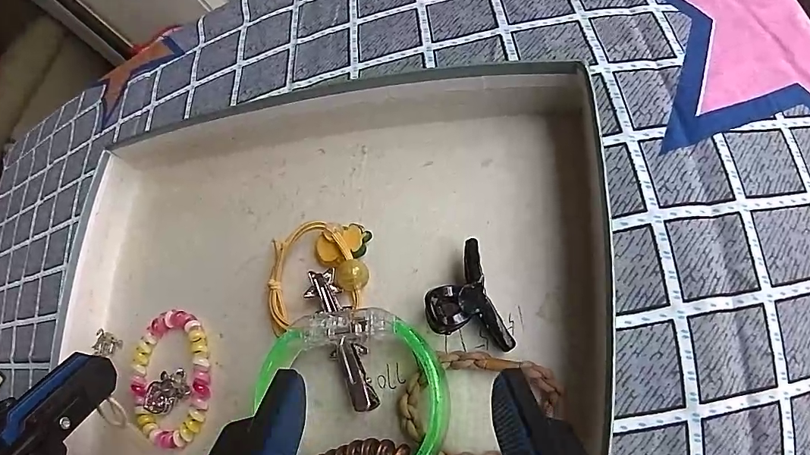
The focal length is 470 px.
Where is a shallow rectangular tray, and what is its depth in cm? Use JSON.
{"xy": [436, 158], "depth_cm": 20.8}
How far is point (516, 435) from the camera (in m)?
0.096
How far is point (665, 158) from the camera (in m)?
0.173
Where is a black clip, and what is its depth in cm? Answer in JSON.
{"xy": [453, 306], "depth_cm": 17.0}
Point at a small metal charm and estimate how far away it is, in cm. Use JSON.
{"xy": [166, 391], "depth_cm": 21.8}
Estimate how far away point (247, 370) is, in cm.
20.9
